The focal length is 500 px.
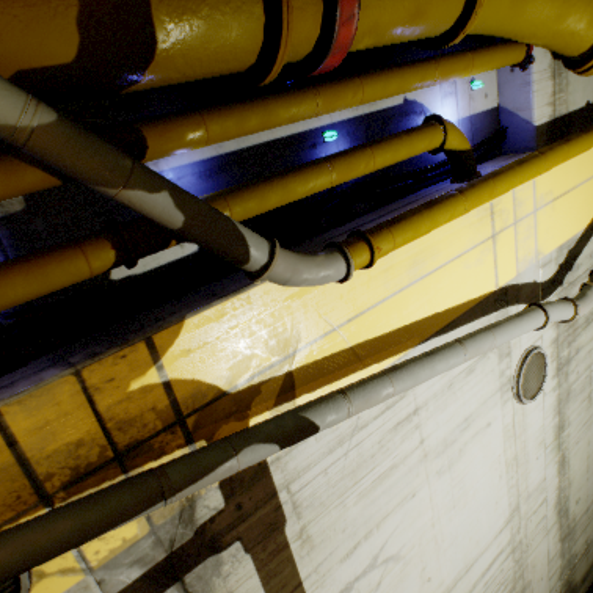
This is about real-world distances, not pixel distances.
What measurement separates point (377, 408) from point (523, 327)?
185 cm

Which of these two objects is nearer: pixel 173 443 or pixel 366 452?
pixel 173 443

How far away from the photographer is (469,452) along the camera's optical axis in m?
6.04

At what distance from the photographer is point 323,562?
15.2ft

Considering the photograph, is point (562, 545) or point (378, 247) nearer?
point (378, 247)

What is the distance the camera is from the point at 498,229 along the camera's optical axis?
5.72 metres

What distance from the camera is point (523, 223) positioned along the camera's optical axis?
6048 millimetres

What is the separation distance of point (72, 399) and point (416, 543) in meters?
4.38

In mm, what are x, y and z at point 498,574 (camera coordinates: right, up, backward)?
(3056, -4223, -7077)

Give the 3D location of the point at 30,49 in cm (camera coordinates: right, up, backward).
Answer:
(-124, 114, -255)

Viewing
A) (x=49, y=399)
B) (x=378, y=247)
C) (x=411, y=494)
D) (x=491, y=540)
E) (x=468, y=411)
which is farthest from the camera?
(x=491, y=540)

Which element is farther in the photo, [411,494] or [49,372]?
[411,494]

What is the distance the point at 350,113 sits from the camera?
4.73 metres

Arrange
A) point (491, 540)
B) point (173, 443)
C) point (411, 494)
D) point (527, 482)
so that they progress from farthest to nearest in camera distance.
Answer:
point (527, 482)
point (491, 540)
point (411, 494)
point (173, 443)

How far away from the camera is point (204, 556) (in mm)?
3765

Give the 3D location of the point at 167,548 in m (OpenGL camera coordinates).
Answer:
(-0.94, -1.85, -3.55)

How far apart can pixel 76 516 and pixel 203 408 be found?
3.68 feet

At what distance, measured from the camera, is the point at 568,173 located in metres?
6.59

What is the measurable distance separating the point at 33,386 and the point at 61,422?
0.28m

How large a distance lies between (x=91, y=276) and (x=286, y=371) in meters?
1.64

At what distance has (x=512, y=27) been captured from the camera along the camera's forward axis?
509cm

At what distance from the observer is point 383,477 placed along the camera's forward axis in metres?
5.03

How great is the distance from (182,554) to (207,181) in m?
2.82
